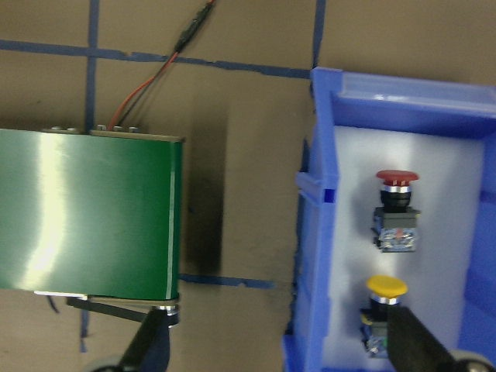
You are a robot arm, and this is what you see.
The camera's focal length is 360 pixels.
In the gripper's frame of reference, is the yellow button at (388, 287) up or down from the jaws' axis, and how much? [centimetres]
Down 6.7 cm.

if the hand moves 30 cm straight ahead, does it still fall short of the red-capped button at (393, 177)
No.

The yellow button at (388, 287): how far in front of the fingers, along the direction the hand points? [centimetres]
21.0 cm.

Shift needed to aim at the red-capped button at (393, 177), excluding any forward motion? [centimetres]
Right 12.9 cm, up 4.8 cm.

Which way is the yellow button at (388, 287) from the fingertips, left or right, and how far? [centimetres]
Right 13.3 cm.

